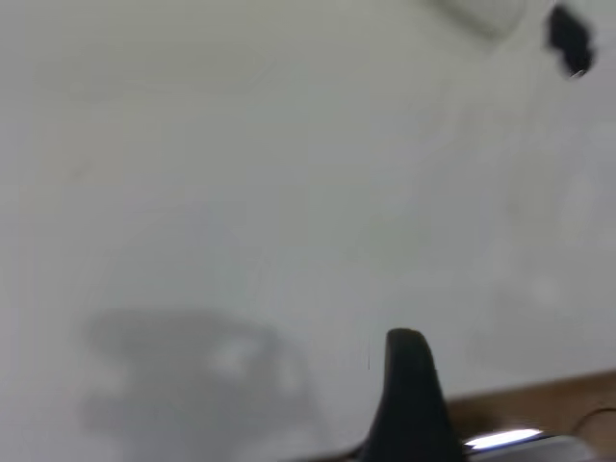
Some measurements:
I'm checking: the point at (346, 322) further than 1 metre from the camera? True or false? False
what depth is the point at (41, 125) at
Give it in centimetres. 45.2
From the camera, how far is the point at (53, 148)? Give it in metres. 0.451
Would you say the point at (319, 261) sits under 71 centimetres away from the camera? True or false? True
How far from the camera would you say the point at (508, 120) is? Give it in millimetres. 511
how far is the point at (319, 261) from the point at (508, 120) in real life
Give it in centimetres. 20.7
